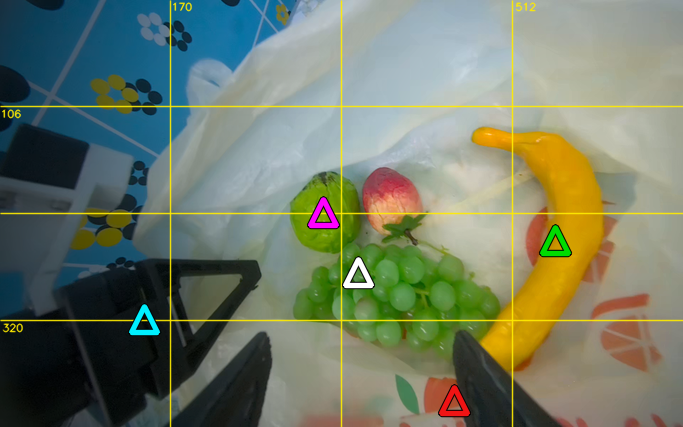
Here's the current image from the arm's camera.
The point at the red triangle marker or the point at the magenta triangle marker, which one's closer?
Looks like the point at the red triangle marker.
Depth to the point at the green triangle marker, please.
About 16.3 cm.
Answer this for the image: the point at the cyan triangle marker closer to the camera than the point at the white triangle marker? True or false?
True.
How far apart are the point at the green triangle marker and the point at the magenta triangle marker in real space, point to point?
That's roughly 17.1 cm.
